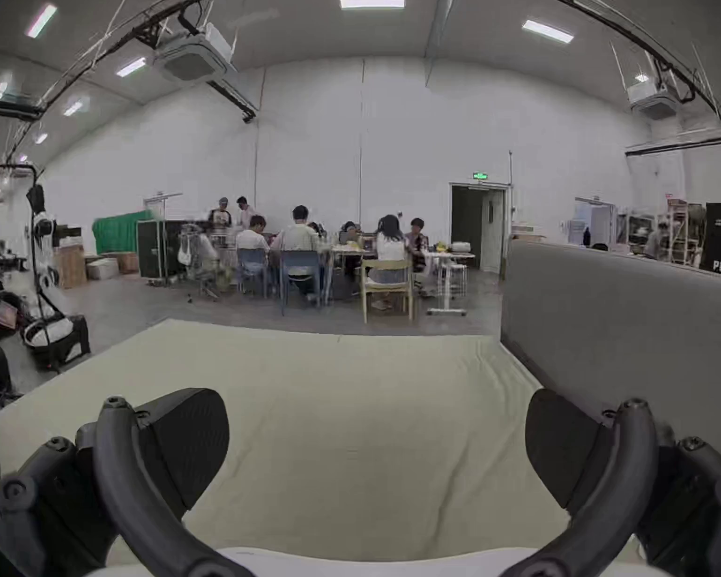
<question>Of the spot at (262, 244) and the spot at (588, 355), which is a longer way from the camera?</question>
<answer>The spot at (262, 244).</answer>
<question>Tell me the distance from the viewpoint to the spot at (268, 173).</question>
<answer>About 5.79 m.</answer>
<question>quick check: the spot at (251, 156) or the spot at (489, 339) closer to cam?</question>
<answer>The spot at (489, 339).</answer>
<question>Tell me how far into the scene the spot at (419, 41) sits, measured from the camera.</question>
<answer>About 4.25 m.</answer>
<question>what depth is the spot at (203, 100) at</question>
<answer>About 5.36 m.</answer>
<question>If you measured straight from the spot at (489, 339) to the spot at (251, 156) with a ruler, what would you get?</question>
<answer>About 6.58 m.</answer>
